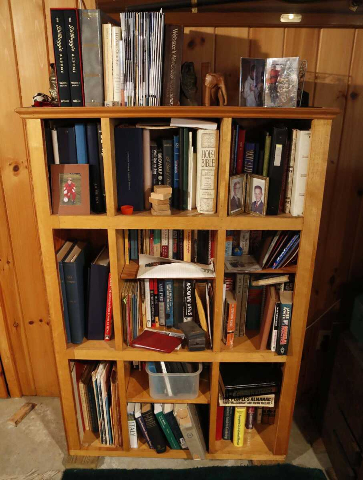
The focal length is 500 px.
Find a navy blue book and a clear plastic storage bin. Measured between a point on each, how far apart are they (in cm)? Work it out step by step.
Navy blue book: at (76, 289), depth ~ 161.7 cm
Clear plastic storage bin: at (174, 385), depth ~ 171.3 cm
Gap in the image plane ~ 45.9 cm
Depth gap = 171.3 - 161.7 = 9.6 cm
Total distance = sqrt(gap in the image plane**2 + depth gap**2) = sqrt(45.9**2 + 9.6**2) = 46.9 cm
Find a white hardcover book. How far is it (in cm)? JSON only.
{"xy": [300, 172], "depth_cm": 147.9}
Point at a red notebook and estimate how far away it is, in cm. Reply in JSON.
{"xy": [156, 341], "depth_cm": 165.4}
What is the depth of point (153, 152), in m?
1.521
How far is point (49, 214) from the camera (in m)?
1.509
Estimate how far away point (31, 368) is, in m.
2.045
